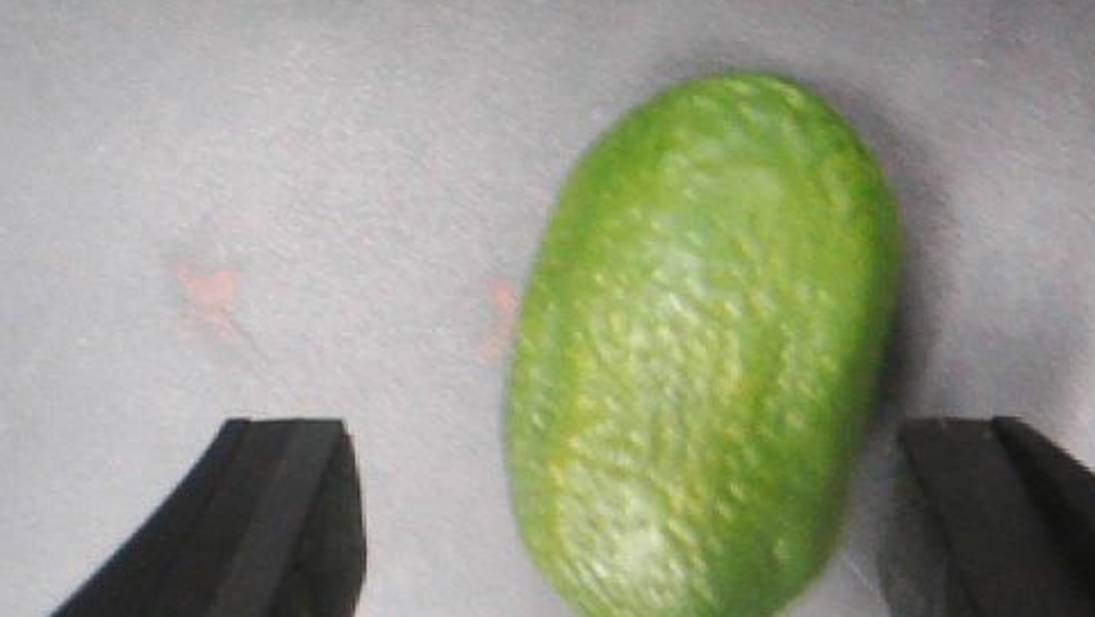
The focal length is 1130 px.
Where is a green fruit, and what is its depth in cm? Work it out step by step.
Pixel: (713, 292)
Endpoints: (519, 326), (866, 410)
Apparent size = √((866 − 519)² + (410 − 326)²) = 357 px
True size ≈ 5.0 cm
Depth = focal length × true size ÷ apparent size = 1130 × 5.0 ÷ 357 = 15.8 cm
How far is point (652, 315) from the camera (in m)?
0.147
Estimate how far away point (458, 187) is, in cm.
18.7
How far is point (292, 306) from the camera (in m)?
0.196
